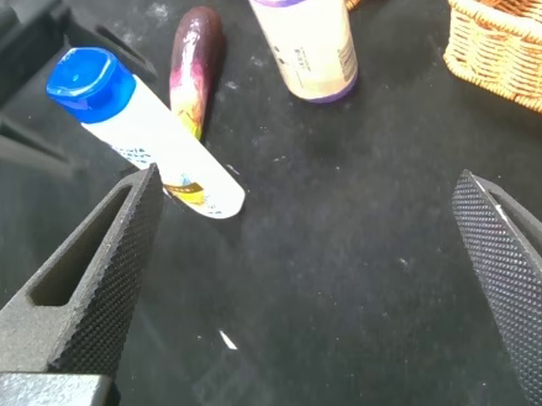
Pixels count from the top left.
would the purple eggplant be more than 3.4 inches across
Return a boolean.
false
